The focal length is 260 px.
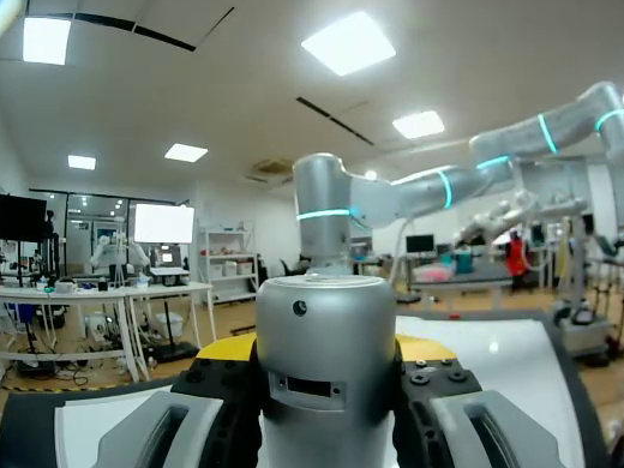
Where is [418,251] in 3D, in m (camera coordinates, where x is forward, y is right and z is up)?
(4.771, 2.114, -0.359)

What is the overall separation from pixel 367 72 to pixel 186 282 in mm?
2628

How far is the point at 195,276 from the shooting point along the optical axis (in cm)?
480.0

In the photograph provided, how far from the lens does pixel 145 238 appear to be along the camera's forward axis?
201.9cm

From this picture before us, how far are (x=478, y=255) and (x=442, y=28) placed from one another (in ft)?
13.94

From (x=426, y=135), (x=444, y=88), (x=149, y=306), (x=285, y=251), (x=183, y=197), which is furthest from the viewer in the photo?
(x=285, y=251)

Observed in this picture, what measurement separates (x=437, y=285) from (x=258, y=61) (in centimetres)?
231.9

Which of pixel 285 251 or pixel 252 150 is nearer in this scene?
pixel 252 150

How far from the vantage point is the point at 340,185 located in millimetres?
454

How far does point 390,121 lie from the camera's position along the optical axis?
3.05 m

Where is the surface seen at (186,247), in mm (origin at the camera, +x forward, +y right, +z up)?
(5363, -2894, -330)

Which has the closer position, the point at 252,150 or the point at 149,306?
the point at 149,306

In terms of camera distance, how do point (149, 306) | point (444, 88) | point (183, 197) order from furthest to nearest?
point (183, 197)
point (149, 306)
point (444, 88)

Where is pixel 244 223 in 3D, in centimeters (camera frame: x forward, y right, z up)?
(555.8, -151.8, 22.1)

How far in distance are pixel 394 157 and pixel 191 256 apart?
4.39 meters

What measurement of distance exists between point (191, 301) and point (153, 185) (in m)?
3.89

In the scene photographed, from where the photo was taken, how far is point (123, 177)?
409.7 cm

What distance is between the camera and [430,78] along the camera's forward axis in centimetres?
204.1

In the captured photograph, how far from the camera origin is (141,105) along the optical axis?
6.966 feet

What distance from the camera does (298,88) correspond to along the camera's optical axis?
7.638 feet

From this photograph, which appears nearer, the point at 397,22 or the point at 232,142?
the point at 397,22

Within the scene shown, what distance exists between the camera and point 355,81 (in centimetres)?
221.2

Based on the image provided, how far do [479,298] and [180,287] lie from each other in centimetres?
403.5
